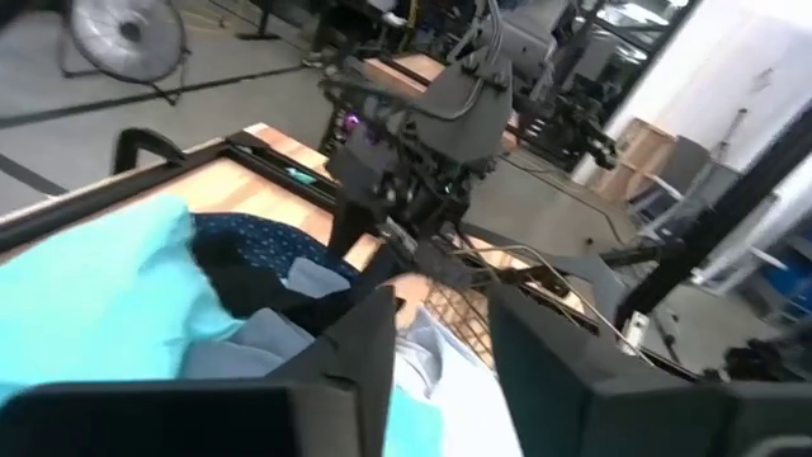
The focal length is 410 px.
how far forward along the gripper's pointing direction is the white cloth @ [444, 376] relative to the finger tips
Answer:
0.262 meters.
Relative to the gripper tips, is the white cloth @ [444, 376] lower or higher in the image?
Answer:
Lower.
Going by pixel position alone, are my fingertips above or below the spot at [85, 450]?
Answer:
Above.
